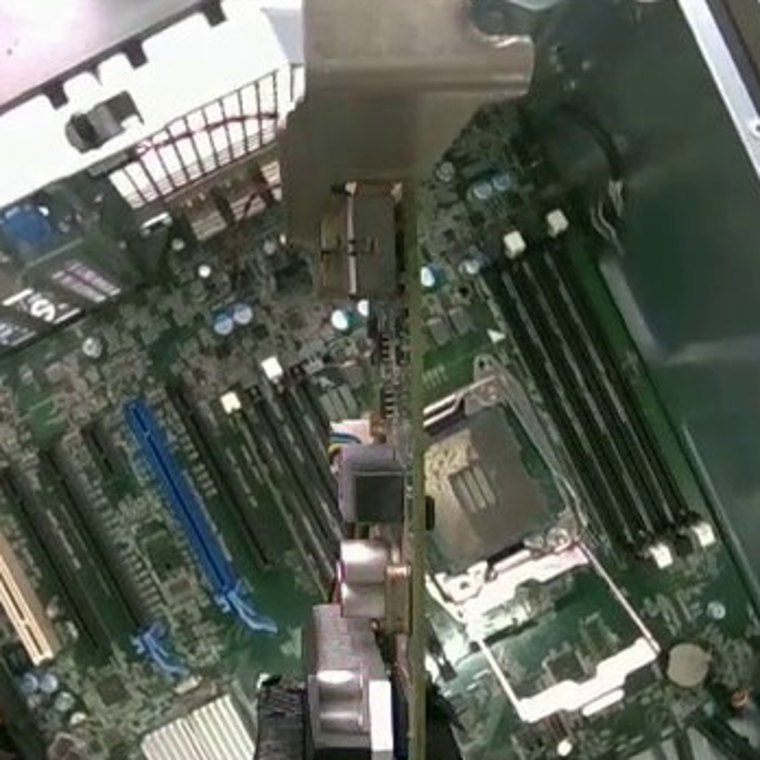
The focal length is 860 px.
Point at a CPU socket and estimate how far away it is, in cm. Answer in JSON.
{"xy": [512, 499], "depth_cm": 37.6}
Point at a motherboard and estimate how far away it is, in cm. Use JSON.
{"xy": [116, 509], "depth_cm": 37.4}
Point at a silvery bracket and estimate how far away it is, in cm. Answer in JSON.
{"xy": [402, 75], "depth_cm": 9.8}
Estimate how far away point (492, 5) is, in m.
0.24
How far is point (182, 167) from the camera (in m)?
0.31
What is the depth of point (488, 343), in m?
0.37
